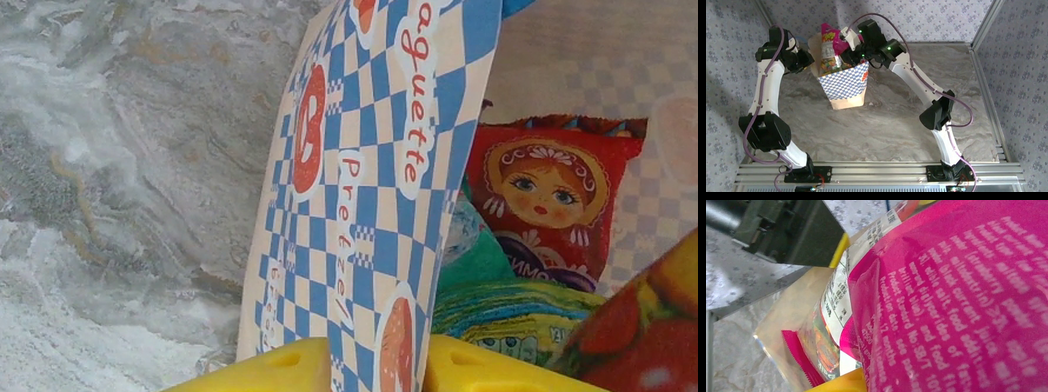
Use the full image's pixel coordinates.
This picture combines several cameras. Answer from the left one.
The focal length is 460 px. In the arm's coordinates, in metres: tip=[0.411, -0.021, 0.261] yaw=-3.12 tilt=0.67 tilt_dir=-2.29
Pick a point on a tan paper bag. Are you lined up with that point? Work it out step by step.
Tan paper bag: pixel (385, 176)
Going straight down, the gripper lands at: (372, 361)
Offset right in the picture ≈ 0.007 m
Offset up in the picture ≈ 0.038 m
Picture right, in the arm's axes = (cos(yaw), sin(yaw)) = (cos(-3.12), sin(-3.12)) = (-1.000, -0.022)
Picture up, in the arm's axes = (-sin(yaw), cos(yaw)) = (0.022, -1.000)
Move = offset right · picture right + offset up · picture up = 0.007 · (-1.000, -0.022) + 0.038 · (0.022, -1.000) = (-0.006, -0.038) m
New position = tip + move = (0.411, -0.021) + (-0.006, -0.038) = (0.405, -0.059) m
Distance to move = √((-0.006)² + (-0.038)²) = 0.038 m
Lined up (within 0.02 m)? 0.038 ≥ 0.02, so no
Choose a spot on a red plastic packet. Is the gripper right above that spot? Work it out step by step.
Red plastic packet: pixel (551, 193)
Going straight down, the gripper lands at: (372, 361)
Offset right in the picture ≈ 0.159 m
Offset up in the picture ≈ 0.036 m
Picture right, in the arm's axes = (cos(yaw), sin(yaw)) = (cos(-3.12), sin(-3.12)) = (-1.000, -0.022)
Picture up, in the arm's axes = (-sin(yaw), cos(yaw)) = (0.022, -1.000)
Move = offset right · picture right + offset up · picture up = 0.159 · (-1.000, -0.022) + 0.036 · (0.022, -1.000) = (-0.158, -0.039) m
New position = tip + move = (0.411, -0.021) + (-0.158, -0.039) = (0.253, -0.060) m
Distance to move = √((-0.158)² + (-0.039)²) = 0.163 m
Lined up (within 0.02 m)? 0.163 ≥ 0.02, so no
